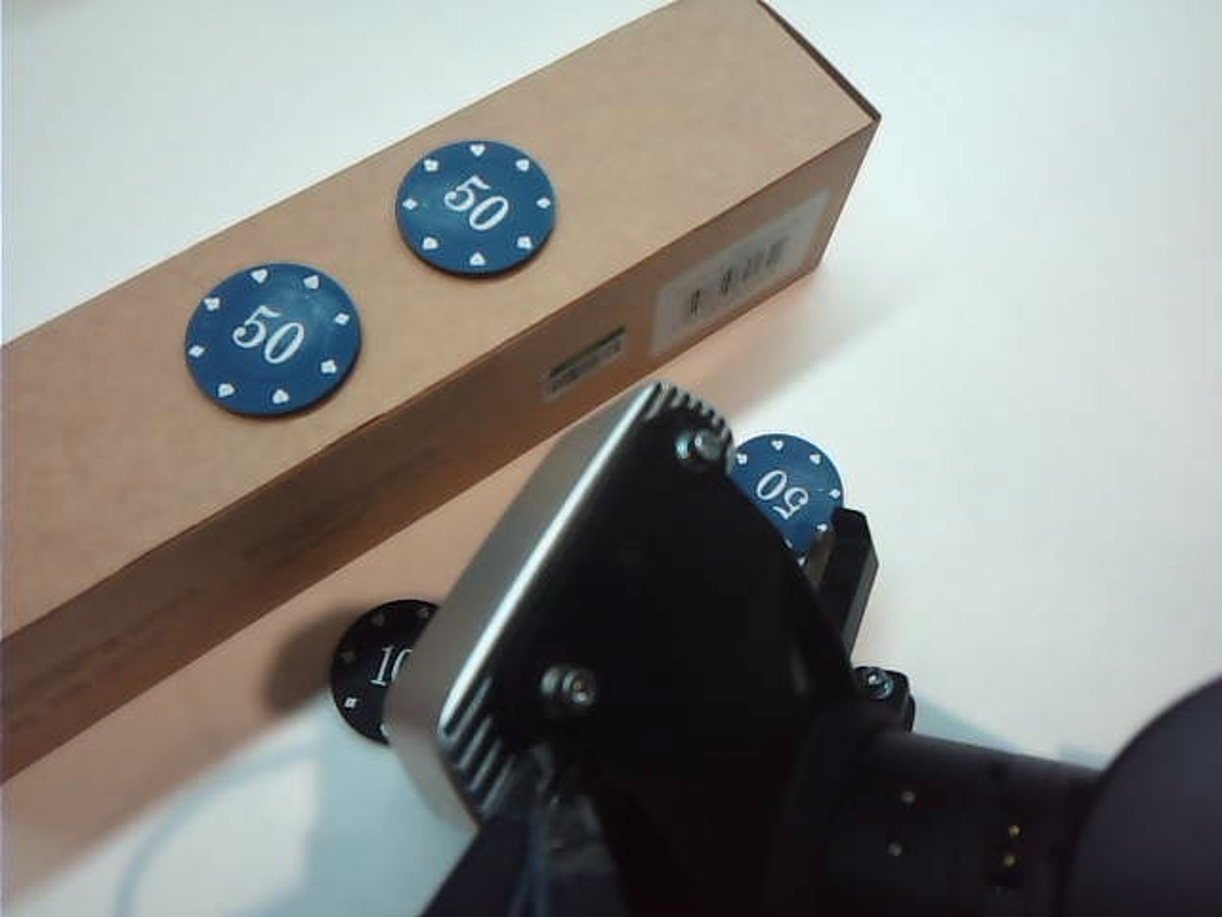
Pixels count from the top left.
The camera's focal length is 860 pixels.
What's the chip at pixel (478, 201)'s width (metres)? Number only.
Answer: 0.039
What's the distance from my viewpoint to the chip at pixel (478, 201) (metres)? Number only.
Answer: 0.214
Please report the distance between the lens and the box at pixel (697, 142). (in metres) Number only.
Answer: 0.227
